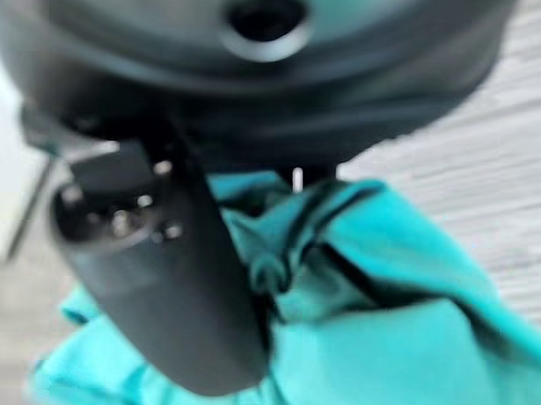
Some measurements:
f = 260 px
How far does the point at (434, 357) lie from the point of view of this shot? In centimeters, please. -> Maybe 8.2cm.
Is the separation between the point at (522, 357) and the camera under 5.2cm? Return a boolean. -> false
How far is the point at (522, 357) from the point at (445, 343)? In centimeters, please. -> About 2.6cm.
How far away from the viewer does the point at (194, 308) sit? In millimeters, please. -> 61mm or so.
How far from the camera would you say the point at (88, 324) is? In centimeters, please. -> Estimated at 11.1cm.
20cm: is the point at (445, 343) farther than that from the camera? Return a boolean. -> false
